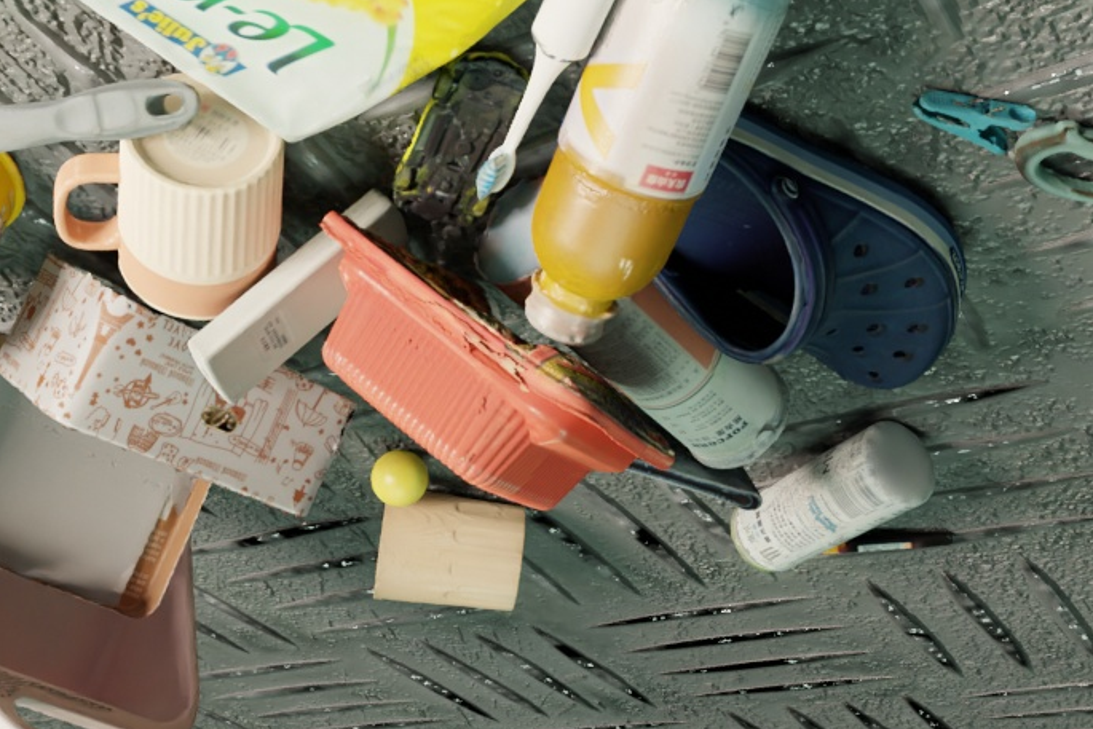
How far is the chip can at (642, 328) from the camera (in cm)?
81.1
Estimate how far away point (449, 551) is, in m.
1.061
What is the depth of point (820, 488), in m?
0.942
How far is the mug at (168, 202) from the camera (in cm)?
74.3
